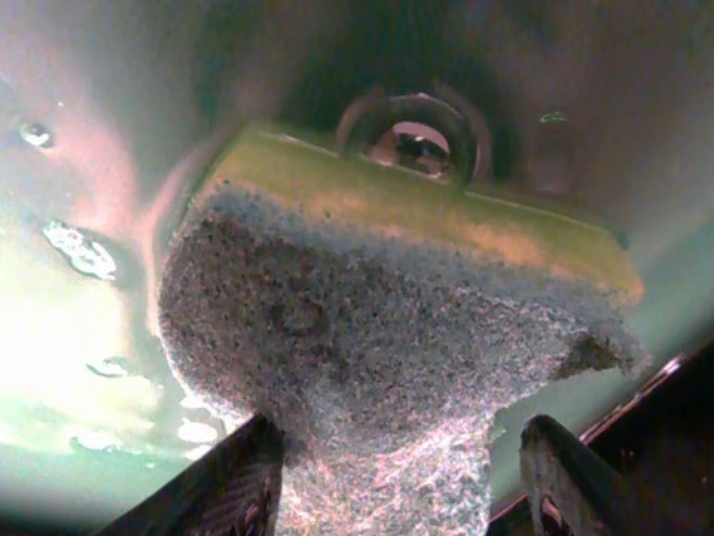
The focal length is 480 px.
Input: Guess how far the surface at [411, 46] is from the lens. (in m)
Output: 0.069
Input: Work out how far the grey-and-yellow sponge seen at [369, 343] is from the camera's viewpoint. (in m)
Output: 0.070
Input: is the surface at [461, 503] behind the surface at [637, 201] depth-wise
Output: Yes.
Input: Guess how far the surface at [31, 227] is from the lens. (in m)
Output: 0.090
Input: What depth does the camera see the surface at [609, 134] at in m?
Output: 0.075
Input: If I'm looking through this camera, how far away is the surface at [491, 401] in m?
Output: 0.078
